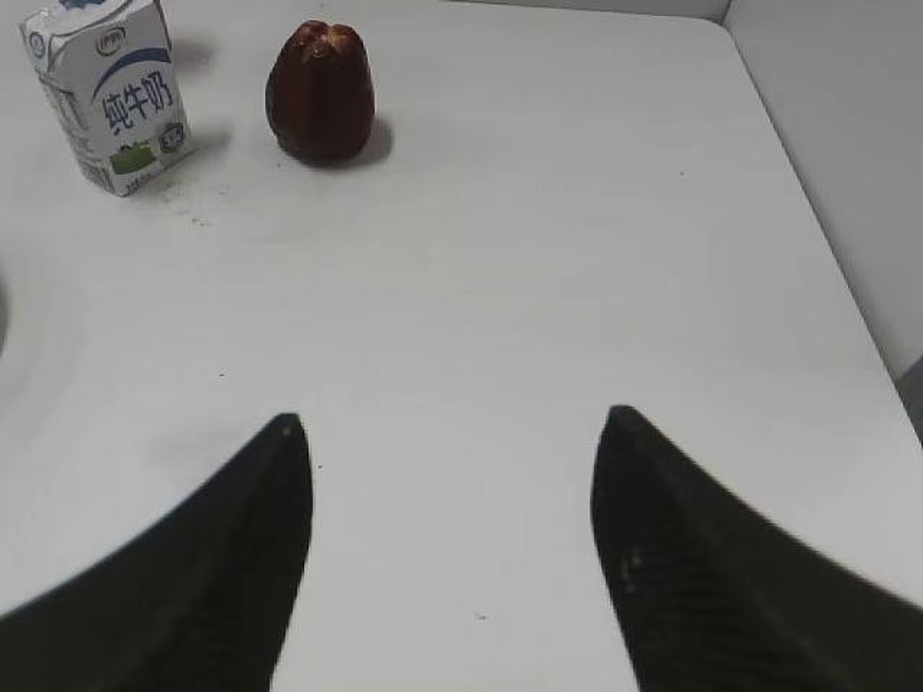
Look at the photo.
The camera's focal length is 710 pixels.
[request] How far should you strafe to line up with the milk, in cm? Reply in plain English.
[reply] To be in line with the milk, the fingertips should slide 20.2 cm to the left.
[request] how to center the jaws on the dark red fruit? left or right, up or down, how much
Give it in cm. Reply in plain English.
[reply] Relative to where the gripper currently aims, the dark red fruit lies 8.2 cm to the left and 1.9 cm up.
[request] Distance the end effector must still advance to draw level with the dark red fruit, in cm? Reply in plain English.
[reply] Measured along the approach axis, the fingertips are short of the dark red fruit by 37.9 cm.
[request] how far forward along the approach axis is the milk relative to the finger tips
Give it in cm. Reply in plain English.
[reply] The approach-axis offset between the TCP and the milk is 35.0 cm.
